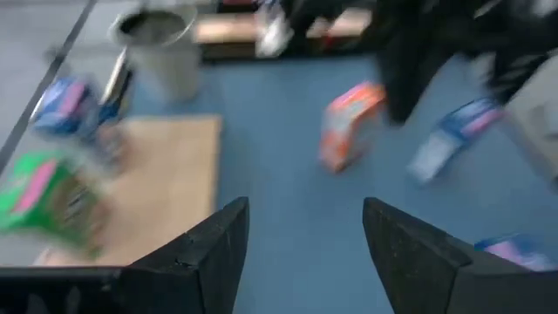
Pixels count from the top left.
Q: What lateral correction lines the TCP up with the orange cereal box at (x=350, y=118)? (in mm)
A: 77 to the right
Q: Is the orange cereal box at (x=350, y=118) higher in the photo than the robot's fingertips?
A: yes
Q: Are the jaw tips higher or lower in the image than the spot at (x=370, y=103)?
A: lower
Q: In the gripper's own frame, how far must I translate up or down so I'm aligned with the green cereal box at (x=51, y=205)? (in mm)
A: 78 down
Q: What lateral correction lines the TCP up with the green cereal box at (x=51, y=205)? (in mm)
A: 233 to the left
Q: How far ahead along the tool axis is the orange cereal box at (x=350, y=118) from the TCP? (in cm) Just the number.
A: 26
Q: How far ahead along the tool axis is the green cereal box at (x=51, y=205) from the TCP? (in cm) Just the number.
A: 14
